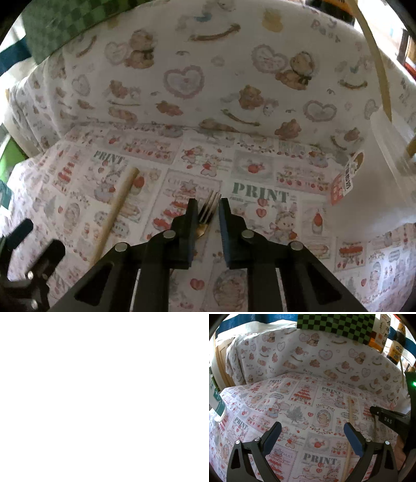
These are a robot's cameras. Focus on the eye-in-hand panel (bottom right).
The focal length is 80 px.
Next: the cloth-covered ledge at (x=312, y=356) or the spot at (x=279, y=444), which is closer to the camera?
the spot at (x=279, y=444)
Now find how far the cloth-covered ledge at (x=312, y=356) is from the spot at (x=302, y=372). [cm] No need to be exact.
~7 cm
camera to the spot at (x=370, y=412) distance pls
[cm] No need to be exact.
~17 cm
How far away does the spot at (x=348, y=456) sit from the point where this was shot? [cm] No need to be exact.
~10 cm
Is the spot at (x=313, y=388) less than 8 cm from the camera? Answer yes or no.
no
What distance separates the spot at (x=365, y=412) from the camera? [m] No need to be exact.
~0.17 m
